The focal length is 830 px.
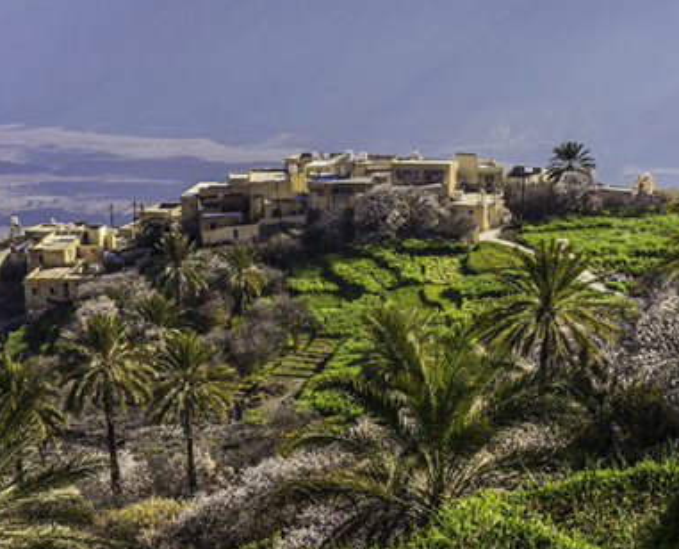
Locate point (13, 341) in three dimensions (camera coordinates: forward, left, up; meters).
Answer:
(63.38, 25.48, -5.25)

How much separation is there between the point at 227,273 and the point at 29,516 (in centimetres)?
4734

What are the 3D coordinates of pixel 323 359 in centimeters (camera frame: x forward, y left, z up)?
(5032, 104, -519)

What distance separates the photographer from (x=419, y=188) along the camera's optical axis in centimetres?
7074

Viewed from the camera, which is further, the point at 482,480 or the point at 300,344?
the point at 300,344

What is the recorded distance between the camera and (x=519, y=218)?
73655 millimetres

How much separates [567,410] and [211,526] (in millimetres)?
13420

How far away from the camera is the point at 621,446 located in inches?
812

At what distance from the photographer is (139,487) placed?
37.1 metres

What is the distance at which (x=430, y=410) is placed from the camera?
1522 centimetres

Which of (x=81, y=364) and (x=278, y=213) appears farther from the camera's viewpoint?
(x=278, y=213)

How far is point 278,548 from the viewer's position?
20.0 metres

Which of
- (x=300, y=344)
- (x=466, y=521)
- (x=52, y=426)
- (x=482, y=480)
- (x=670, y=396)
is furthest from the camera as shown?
(x=300, y=344)

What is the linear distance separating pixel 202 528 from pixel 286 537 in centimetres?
556

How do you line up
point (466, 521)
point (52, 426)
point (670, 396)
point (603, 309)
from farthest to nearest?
point (52, 426)
point (603, 309)
point (670, 396)
point (466, 521)

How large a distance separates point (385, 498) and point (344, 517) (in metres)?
7.19

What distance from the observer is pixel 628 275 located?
159ft

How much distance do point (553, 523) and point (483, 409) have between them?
11.7 ft

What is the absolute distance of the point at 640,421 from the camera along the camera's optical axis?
20829 millimetres

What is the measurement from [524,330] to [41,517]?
16.6 m

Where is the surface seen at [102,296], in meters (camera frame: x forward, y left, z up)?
(62.38, 18.16, -1.74)

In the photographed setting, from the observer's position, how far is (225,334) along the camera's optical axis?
52914 millimetres

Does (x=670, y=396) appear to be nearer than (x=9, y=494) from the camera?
No
